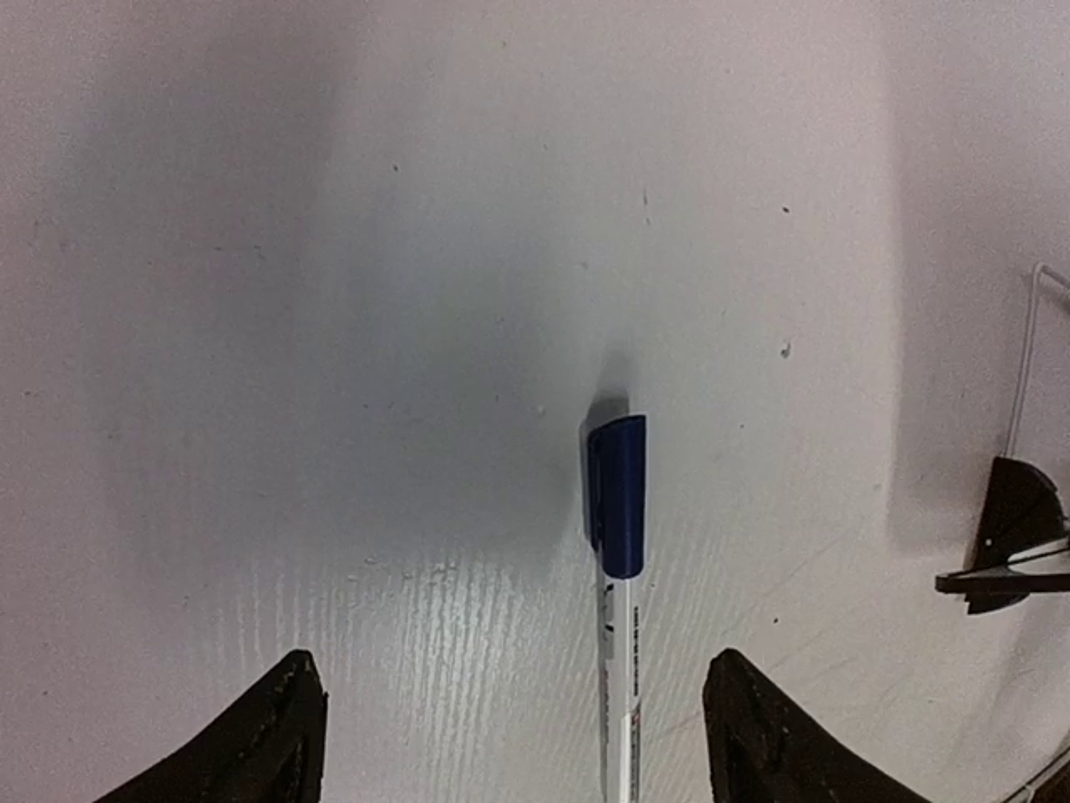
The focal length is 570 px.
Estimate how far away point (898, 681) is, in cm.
20.1
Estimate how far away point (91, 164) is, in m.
0.107
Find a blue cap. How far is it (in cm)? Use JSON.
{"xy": [614, 444], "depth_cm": 14.0}
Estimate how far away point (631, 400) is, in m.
0.149
